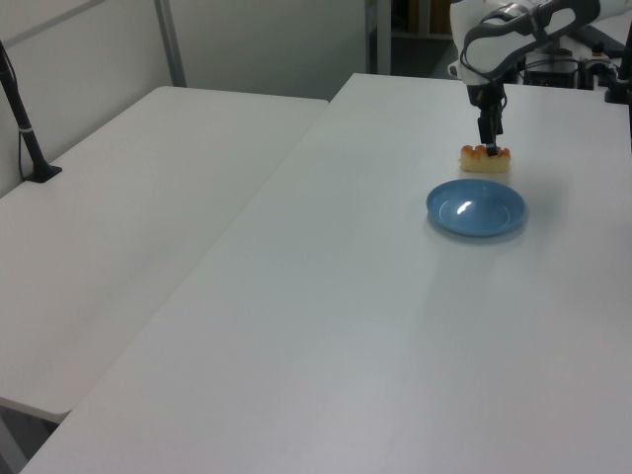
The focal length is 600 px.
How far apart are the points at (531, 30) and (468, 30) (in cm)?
18.2
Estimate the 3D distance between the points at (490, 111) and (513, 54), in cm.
22.4
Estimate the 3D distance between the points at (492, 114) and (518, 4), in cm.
23.8
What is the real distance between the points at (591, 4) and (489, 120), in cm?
34.4
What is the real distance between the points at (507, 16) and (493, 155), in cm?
32.5
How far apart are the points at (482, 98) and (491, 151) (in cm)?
12.3
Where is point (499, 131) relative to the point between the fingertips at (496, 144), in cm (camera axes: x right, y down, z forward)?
1.4, -3.4, 2.5
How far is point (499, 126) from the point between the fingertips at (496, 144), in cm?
4.9
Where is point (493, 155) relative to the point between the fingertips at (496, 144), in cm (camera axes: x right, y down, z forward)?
-1.7, 3.0, -3.5
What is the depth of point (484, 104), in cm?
129.1
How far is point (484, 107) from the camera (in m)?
1.296
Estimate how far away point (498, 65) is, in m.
1.109
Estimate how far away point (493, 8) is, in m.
1.164
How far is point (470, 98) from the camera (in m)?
1.309
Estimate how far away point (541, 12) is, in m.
1.016
